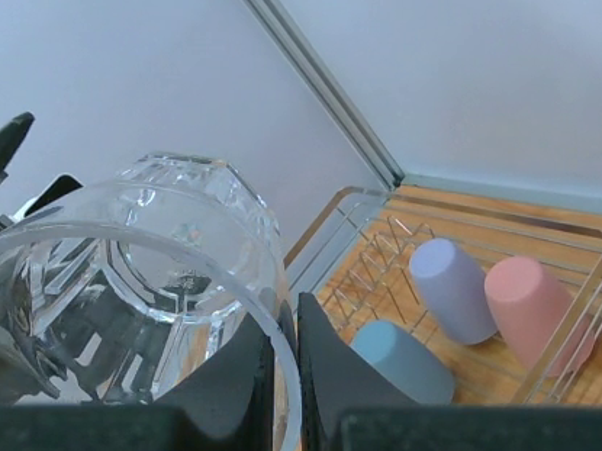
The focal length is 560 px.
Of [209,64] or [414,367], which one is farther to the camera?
[209,64]

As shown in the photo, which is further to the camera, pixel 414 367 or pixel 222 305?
pixel 414 367

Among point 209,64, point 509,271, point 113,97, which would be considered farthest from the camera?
point 209,64

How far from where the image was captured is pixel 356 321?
77.6 cm

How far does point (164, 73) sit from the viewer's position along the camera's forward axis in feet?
2.49

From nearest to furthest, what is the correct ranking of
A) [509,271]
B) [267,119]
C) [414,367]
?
[509,271] < [414,367] < [267,119]

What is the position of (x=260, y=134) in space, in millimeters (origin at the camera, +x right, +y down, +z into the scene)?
(-61, -137, 849)

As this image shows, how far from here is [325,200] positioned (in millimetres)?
930

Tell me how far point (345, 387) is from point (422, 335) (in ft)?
2.06

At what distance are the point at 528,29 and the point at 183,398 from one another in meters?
0.57

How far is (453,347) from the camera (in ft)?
2.13

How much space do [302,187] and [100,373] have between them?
0.74 metres

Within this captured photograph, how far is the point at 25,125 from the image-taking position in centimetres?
20.6

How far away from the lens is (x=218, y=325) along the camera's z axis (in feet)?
0.58

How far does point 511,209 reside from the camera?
74.0 centimetres

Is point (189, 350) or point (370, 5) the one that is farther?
point (370, 5)

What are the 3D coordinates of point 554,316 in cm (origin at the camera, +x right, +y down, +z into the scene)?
(21.8, 7.9, 48.3)

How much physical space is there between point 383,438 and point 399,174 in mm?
956

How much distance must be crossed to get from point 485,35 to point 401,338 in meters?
0.33

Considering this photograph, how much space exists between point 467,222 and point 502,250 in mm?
83

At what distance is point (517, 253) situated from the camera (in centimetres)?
68.4

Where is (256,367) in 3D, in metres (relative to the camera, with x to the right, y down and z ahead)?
(-0.008, 0.024, 0.095)

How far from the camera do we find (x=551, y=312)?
18.93 inches
